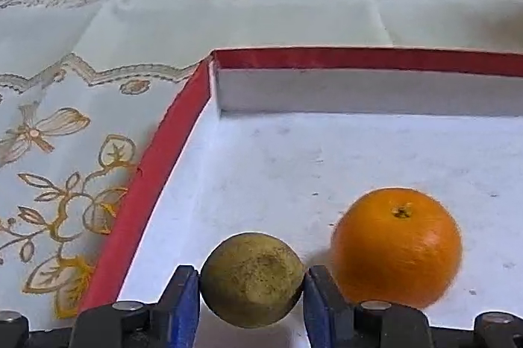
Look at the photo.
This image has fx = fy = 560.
A tight bounding box around the small brown-green round fruit @ <252, 279> must grow to also include the orange @ <395, 245>. Which side edge has to be pushed outward, the right or left one? right
A crop window starts centred on the image; to move it farther from the orange @ <395, 245>, should it slide right or left? left
